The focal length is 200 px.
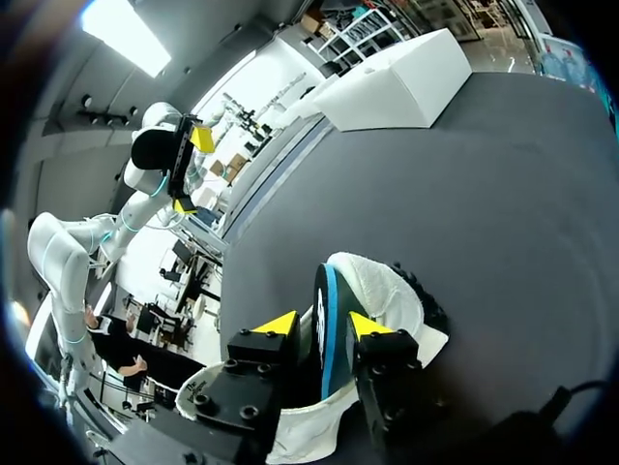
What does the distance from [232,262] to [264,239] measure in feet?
0.73

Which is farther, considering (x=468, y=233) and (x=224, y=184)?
(x=224, y=184)

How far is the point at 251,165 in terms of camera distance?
2.08 m

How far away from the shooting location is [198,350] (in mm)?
2637

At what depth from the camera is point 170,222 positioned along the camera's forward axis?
56.35 inches

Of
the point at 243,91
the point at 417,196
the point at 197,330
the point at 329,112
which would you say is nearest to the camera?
the point at 417,196

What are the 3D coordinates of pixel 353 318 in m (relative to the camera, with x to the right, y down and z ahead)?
(0.015, 0.042, 0.100)

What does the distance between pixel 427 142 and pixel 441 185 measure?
11.3cm

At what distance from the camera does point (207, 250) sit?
1935 mm

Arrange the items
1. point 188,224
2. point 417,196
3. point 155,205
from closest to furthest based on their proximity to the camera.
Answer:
point 417,196
point 155,205
point 188,224

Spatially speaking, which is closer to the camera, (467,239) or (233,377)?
(233,377)

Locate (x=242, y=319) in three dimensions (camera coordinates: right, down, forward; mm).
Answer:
(-187, 184, 412)

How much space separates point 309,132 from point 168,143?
3.056 feet

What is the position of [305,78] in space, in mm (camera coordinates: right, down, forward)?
(-437, -3673, 3614)

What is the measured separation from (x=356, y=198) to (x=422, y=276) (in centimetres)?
19.8

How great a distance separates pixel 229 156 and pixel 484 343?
4.61 metres

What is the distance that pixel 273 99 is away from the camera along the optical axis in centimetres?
304.9

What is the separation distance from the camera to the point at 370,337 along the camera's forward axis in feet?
0.27

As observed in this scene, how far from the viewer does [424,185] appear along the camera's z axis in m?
0.25

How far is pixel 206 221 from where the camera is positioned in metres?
2.65

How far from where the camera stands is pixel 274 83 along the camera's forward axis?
3522mm

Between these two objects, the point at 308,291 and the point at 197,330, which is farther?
the point at 197,330

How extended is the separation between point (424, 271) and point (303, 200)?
378 mm
